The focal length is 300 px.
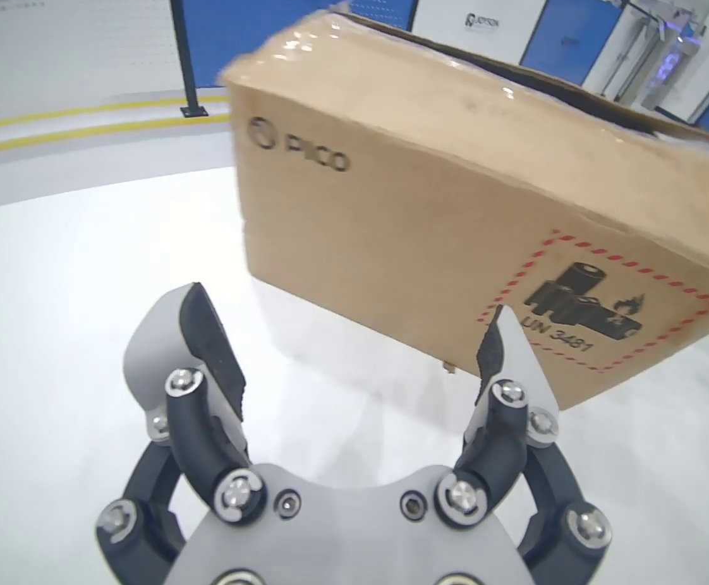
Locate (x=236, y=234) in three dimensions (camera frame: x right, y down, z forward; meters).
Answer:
(-0.124, -0.061, 0.314)

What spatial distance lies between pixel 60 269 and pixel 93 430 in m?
0.16

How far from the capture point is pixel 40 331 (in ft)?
0.70

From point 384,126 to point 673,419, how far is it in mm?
361

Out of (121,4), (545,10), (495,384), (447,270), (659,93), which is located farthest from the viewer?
(659,93)

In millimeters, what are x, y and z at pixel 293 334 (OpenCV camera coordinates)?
(-51, 35, 253)

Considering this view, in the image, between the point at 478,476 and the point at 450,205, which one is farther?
the point at 450,205

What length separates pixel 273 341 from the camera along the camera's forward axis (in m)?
0.25

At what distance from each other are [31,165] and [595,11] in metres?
4.66

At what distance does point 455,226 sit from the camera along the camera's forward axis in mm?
159

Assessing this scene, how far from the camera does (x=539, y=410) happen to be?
85 mm

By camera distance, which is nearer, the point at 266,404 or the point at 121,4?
the point at 266,404

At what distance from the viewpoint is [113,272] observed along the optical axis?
258 millimetres

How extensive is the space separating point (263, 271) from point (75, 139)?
6.247ft

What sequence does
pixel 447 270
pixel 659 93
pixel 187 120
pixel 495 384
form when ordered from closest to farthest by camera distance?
pixel 495 384 < pixel 447 270 < pixel 187 120 < pixel 659 93

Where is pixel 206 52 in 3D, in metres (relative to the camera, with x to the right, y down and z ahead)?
(-0.818, -1.330, 1.584)

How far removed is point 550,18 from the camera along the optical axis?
253.0cm

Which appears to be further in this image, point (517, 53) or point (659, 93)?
point (659, 93)

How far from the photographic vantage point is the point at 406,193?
156 mm

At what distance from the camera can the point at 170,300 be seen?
0.10m

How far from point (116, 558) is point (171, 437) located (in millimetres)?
25

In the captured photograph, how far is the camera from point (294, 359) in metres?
0.24

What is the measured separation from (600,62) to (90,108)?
4.93 metres
